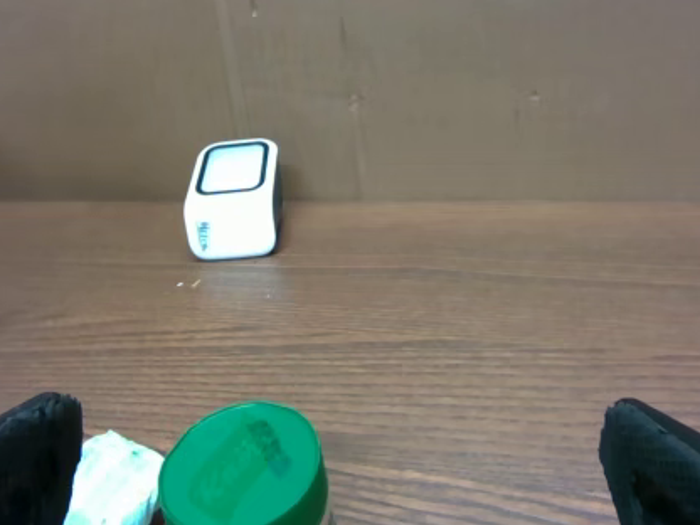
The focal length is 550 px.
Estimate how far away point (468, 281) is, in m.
0.471
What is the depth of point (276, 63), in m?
0.614
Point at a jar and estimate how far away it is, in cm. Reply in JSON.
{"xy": [241, 480], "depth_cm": 21.1}
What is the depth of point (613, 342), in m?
0.379
